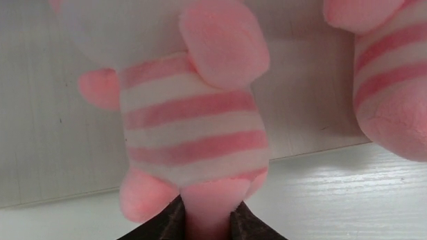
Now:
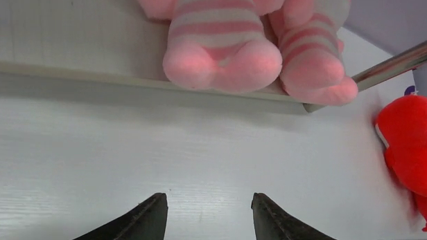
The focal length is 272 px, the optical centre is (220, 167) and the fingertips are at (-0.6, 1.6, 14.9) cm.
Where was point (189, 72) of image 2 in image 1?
[135, 216]
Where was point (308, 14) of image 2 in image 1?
[385, 5]
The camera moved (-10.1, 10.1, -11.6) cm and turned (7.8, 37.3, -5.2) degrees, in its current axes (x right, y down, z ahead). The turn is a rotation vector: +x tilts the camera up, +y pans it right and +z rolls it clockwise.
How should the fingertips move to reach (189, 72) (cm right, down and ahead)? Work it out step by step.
In image 1: (135, 216)
Lens distortion: small
Without the rotation = (135, 216) rotated by (-7.8, -37.3, 5.2) degrees = (-191, 279)
Parallax in x = -191 - 189 = -380 px
Pixels from centre = -191 - 220 = -411 px
Depth = (focal length · move right - pixels from centre · move ahead) / parallax = (272 · (-10.1) - (-411) · (-11.6)) / (-380) = (-2747.2 - 4767.6) / (-380) = -7514.8 / (-380) = 19.8 cm
Right of the camera = (x - centre x) · depth / focal length = (189 - 220) · 19.8 / 272 = -2.3 cm
Down from the camera = (y - centre y) · depth / focal length = (72 - 167) · 19.8 / 272 = -6.9 cm
From the fingertips = (right, down, depth) - fingertips = (-2.3, -6.9, 19.8) - (-0.6, 1.6, 14.9) = (-1.7, -8.5, 4.9) cm
Between the fingers? no
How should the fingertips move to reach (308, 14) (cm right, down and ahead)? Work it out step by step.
In image 1: (385, 5)
Lens distortion: small
Without the rotation = (385, 5) rotated by (-7.8, -37.3, 5.2) degrees = (197, 76)
Parallax in x = 197 - 308 = -111 px
Pixels from centre = 197 - 220 = -23 px
Depth = (focal length · move right - pixels from centre · move ahead) / parallax = (272 · (-10.1) - (-23) · (-11.6)) / (-111) = (-2747.2 - 266.8) / (-111) = -3014 / (-111) = 27.2 cm
Right of the camera ≈ 8.9 cm
Down from the camera ≈ -15.5 cm
From the fingertips = (right, down, depth) - fingertips = (8.9, -15.5, 27.2) - (-0.6, 1.6, 14.9) = (9.5, -17.1, 12.3) cm
Between the fingers? no
